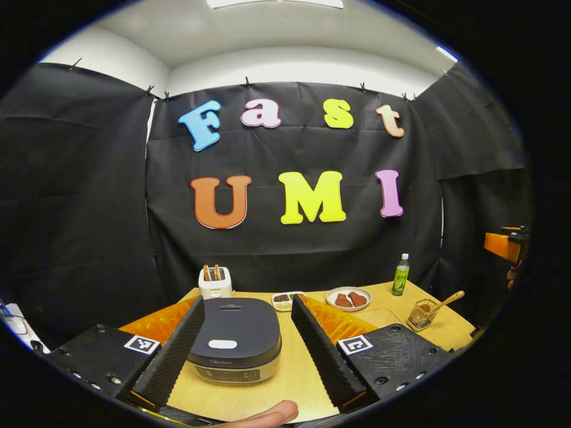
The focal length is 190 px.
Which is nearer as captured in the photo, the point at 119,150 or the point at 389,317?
the point at 389,317

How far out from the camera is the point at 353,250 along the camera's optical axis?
0.921 metres

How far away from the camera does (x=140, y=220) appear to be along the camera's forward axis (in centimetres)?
75.6

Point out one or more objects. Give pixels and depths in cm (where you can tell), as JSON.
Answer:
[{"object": "holder", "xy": [422, 315]}, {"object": "pale oval button", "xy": [223, 345]}, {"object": "white toaster", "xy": [215, 282], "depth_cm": 57.4}, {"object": "green bottle", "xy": [400, 274], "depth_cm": 64.1}]

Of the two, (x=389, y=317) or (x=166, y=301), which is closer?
(x=389, y=317)

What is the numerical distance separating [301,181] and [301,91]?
63.9 centimetres

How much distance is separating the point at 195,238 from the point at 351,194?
2.693 feet

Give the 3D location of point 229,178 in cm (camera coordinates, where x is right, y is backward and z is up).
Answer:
(-27.2, -89.0, 20.0)

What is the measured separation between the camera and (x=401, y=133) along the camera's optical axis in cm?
85.8

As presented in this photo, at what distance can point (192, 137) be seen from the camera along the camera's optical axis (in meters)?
0.877

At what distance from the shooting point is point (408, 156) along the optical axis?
2.809 feet

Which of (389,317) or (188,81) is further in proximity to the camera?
(188,81)

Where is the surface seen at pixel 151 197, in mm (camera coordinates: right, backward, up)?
(-698, -821, 102)

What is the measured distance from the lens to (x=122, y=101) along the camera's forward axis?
0.541m

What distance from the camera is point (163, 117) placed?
843 millimetres

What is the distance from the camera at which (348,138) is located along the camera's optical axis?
91.5 centimetres

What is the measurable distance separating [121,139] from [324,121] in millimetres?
1080

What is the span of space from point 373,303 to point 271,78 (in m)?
1.469
